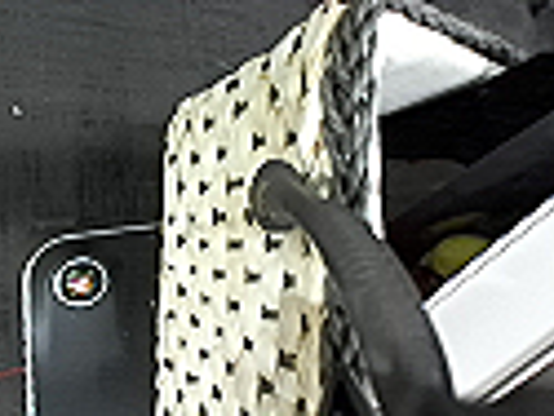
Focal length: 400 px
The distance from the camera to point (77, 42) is 735 mm.
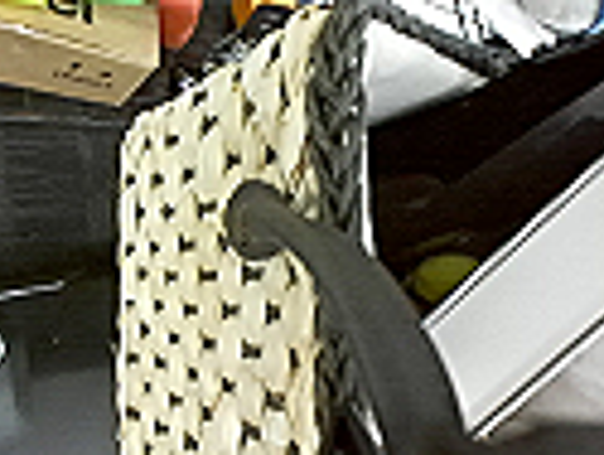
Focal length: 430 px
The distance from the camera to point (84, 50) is 515 mm.
